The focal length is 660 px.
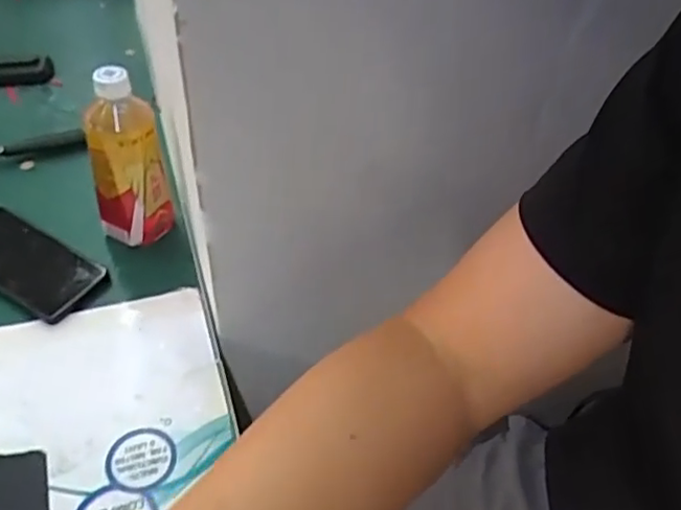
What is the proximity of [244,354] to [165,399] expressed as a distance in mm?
102

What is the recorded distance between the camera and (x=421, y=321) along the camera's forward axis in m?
0.351

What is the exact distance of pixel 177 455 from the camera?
541 mm

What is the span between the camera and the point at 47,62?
89.5 centimetres

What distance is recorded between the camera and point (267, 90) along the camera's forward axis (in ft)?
1.419

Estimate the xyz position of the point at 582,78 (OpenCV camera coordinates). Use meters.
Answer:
(0.198, -0.144, 0.539)

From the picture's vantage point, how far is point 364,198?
56.8cm

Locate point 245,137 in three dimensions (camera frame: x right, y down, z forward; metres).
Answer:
(-0.068, -0.084, 0.470)

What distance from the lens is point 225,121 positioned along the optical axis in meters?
0.452

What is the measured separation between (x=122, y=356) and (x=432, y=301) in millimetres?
356

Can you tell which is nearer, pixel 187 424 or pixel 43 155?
pixel 187 424

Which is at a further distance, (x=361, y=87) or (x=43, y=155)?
(x=43, y=155)

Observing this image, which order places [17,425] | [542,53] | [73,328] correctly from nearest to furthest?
1. [542,53]
2. [17,425]
3. [73,328]

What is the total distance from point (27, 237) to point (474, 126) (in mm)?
461

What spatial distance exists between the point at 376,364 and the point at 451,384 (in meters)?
0.039

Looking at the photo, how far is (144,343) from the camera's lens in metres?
0.618

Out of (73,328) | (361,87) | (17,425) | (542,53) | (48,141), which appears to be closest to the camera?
(361,87)

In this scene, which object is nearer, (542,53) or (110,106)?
(542,53)

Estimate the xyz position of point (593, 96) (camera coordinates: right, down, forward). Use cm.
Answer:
(21.5, -13.5, 55.9)

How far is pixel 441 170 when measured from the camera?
0.564 metres

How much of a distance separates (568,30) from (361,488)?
0.370 metres

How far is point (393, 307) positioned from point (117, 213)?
296 mm

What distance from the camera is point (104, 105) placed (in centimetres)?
59.8
